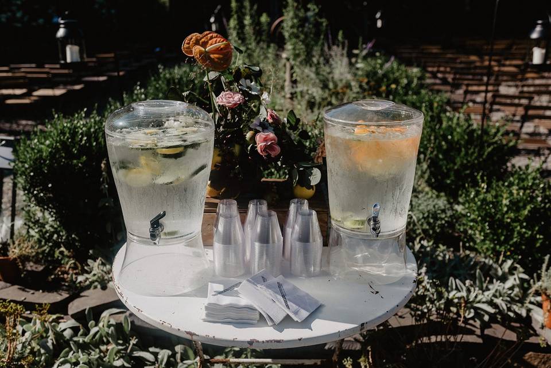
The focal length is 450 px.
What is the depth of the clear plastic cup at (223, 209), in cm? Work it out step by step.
Edge pixels: (235, 200), (214, 233)
True span: about 12.7 cm
Apparent span = sqrt((235 - 214)^2 + (233 - 200)^2) = 39 px
Depth = focal length * true span / apparent span = 450 * 12.7 / 39 = 146.5 cm
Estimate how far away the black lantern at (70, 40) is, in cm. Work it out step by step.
Edge pixels: (65, 11), (72, 63)
True span: about 39.2 cm
Apparent span = sqrt((72 - 65)^2 + (63 - 11)^2) = 52 px
Depth = focal length * true span / apparent span = 450 * 39.2 / 52 = 339.2 cm
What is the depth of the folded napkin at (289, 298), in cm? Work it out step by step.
Edge pixels: (270, 278), (310, 315)
True span: about 15.9 cm
Apparent span = sqrt((310 - 270)^2 + (315 - 278)^2) = 54 px
Depth = focal length * true span / apparent span = 450 * 15.9 / 54 = 132.5 cm
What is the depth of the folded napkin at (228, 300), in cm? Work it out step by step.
Edge pixels: (203, 314), (260, 313)
True span: about 16.1 cm
Apparent span = sqrt((260 - 203)^2 + (314 - 313)^2) = 57 px
Depth = focal length * true span / apparent span = 450 * 16.1 / 57 = 127.1 cm
